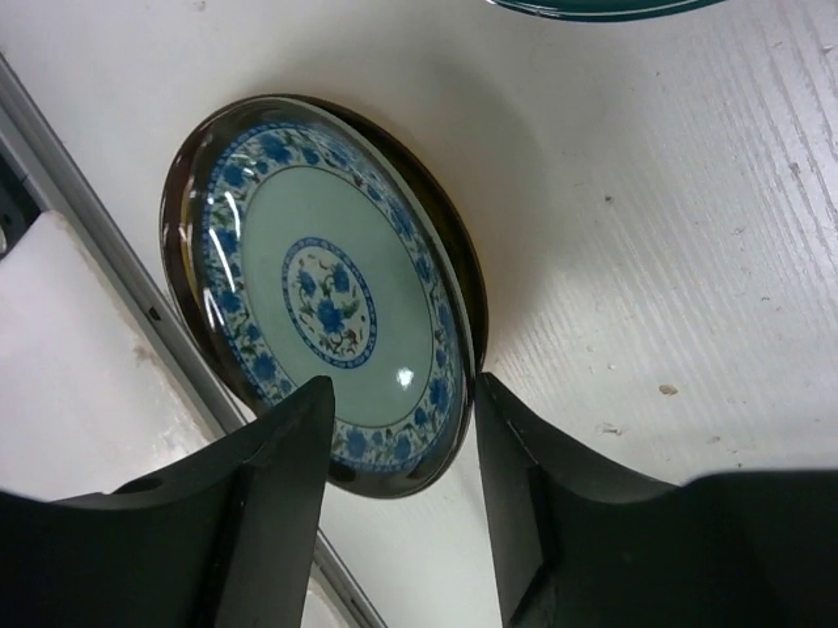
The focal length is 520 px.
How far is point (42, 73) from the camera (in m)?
0.235
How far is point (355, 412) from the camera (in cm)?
21.2
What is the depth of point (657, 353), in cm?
17.5
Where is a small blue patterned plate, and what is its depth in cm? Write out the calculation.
Pixel: (324, 274)
Edges: (263, 97), (395, 493)
Span in pixels = sqrt((395 - 263)^2 + (493 - 97)^2) = 417 px
True span: about 15.0 cm
Distance from the camera = focal length * true span / span in pixels = 520 * 15.0 / 417 = 18.7 cm
